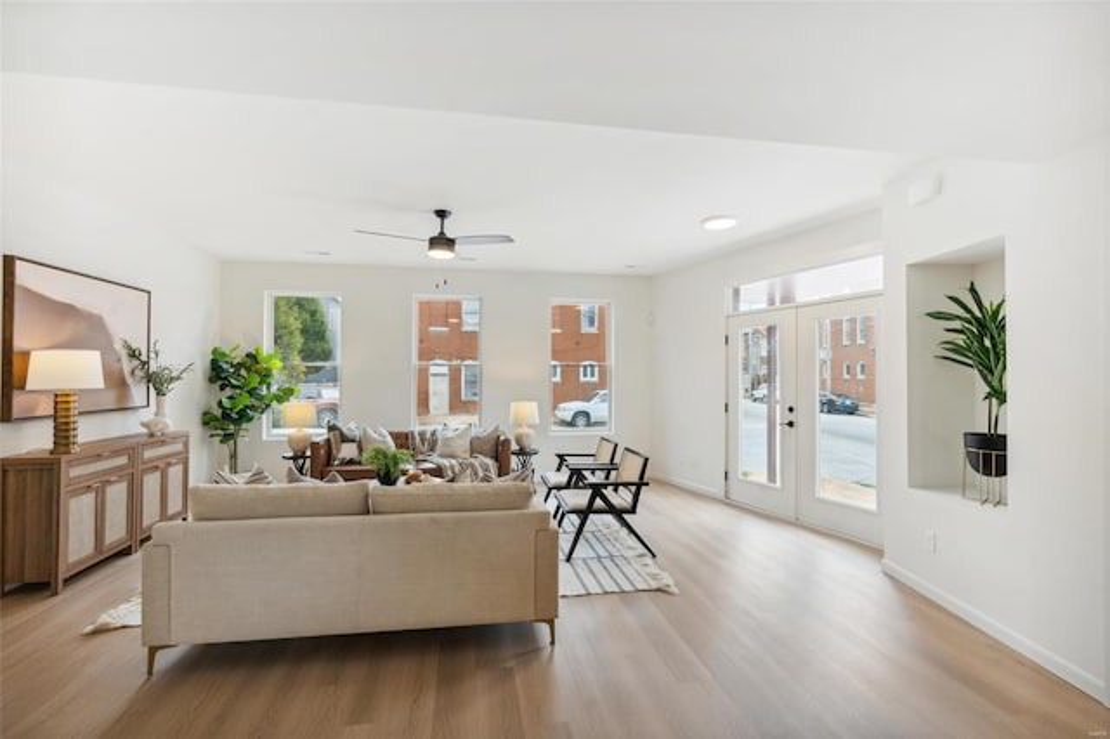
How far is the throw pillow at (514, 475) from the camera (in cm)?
328.5
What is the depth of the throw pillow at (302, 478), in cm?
323.4
